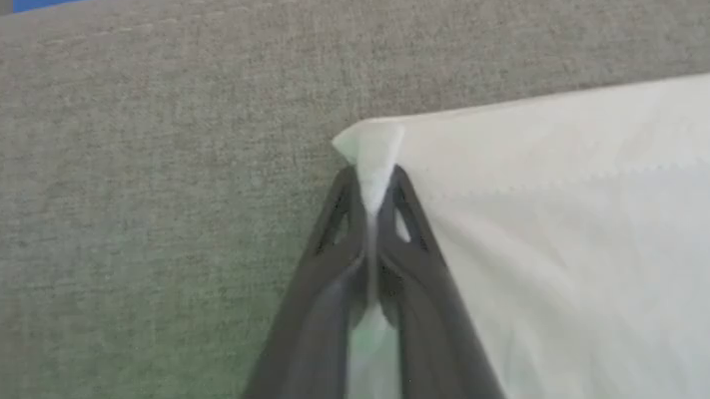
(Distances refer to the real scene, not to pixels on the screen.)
How far is the spot at x=1, y=212 to the spot at x=120, y=393? Answer: About 4.9 cm.
Estimate the camera's range to the spot at x=56, y=365. Answer: About 10.4 cm.
How far from the camera would you say the spot at x=120, y=393 is? Answer: About 9.9 cm.
In this picture, how far from the camera is the spot at x=28, y=307? Answer: About 10.7 cm.
the depth at the spot at x=1, y=212? Answer: About 10.9 cm.
